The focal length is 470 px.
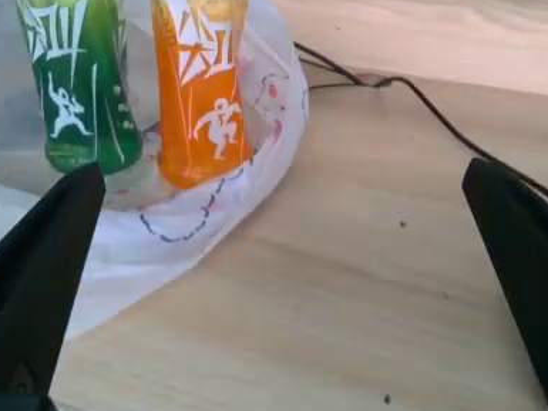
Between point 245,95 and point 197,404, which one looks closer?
point 197,404

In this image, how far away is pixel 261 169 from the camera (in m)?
0.289

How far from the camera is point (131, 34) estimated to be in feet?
1.208

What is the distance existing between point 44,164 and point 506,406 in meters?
0.318

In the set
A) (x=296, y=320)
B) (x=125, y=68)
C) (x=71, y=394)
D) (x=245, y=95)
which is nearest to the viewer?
(x=71, y=394)

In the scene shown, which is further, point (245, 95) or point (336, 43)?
point (336, 43)

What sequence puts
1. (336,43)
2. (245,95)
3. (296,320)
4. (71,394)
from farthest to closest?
1. (336,43)
2. (245,95)
3. (296,320)
4. (71,394)

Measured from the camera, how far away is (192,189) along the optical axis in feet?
0.911

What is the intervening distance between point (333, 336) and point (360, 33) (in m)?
0.414

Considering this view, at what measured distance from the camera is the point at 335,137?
41.3 centimetres

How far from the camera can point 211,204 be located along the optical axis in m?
0.271

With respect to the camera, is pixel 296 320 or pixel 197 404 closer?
pixel 197 404

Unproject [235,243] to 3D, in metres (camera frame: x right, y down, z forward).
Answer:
(-0.024, 0.024, 0.288)

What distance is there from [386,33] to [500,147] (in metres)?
0.203

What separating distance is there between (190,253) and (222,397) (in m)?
0.080

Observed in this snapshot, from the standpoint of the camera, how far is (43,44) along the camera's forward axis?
255mm

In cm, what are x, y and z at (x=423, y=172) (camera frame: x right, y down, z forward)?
(11.8, -2.6, 37.5)

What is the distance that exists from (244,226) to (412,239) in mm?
109

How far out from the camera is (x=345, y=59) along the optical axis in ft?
1.858

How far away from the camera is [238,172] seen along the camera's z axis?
275mm

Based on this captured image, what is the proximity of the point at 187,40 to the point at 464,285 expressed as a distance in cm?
20.8

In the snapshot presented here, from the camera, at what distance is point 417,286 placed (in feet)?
0.895

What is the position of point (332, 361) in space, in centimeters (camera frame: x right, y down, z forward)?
(2.8, 7.5, 22.8)
